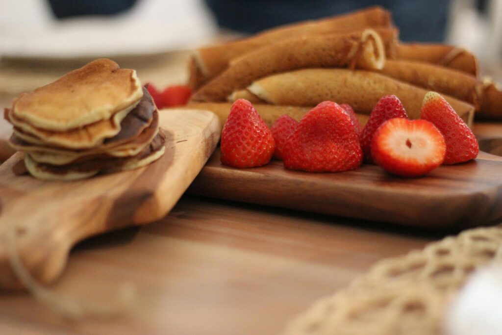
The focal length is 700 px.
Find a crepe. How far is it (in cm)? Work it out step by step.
Location: (346, 90)
Edges: (236, 92), (473, 106)
Size in the image = sqrt((473 - 236)**2 + (106 - 92)**2) = 237 px
True size ~ 13.4 cm
Distance = focal length * true size / size in the image = 700 * 13.4 / 237 = 39.6 cm
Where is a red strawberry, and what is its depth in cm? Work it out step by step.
Location: (323, 141)
Edges: (284, 158), (355, 129)
Size in the image = sqrt((355 - 284)**2 + (158 - 129)**2) = 77 px
True size ~ 3.6 cm
Distance = focal length * true size / size in the image = 700 * 3.6 / 77 = 32.7 cm
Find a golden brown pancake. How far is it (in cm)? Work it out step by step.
Location: (102, 150)
Edges: (13, 147), (154, 136)
Size in the image = sqrt((154 - 13)**2 + (147 - 136)**2) = 141 px
True size ~ 6.2 cm
Distance = focal length * true size / size in the image = 700 * 6.2 / 141 = 30.8 cm
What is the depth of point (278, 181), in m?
0.329
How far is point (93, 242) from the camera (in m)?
0.305
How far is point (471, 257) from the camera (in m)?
0.280
